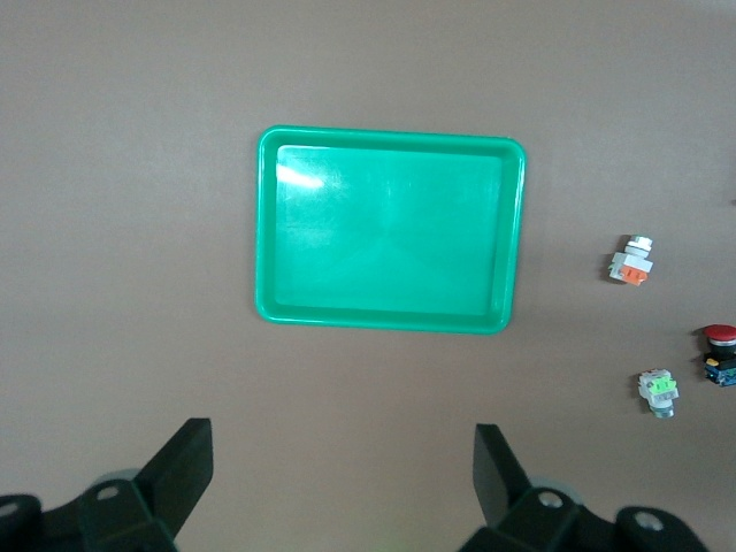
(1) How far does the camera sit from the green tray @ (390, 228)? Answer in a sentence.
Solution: It's roughly 59.4 centimeters from the lens.
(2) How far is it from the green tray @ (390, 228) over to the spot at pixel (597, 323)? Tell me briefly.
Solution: 31.8 centimeters
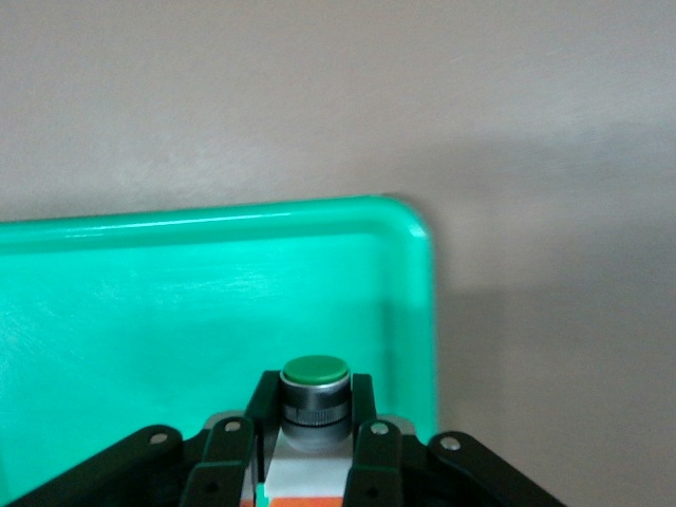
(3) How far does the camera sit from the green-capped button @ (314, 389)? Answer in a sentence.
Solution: It's roughly 13.4 centimeters from the lens.
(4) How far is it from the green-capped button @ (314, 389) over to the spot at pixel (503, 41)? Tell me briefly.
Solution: 19.1 centimeters
